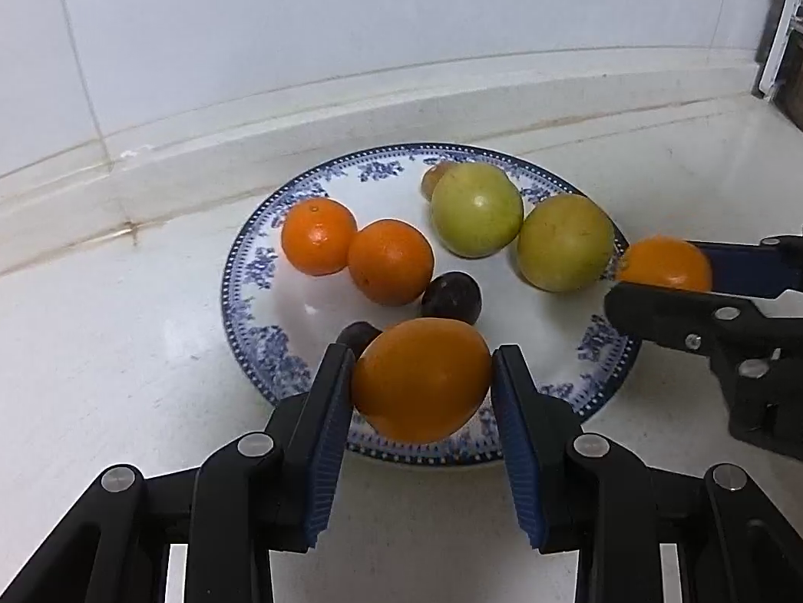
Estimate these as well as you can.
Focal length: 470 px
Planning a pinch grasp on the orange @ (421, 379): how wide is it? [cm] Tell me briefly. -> Edge to edge, the orange @ (421, 379) spans 3.4 cm.
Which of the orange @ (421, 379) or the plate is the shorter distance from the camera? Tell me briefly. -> Depth-wise, of the orange @ (421, 379) and the plate, the nearer is the orange.
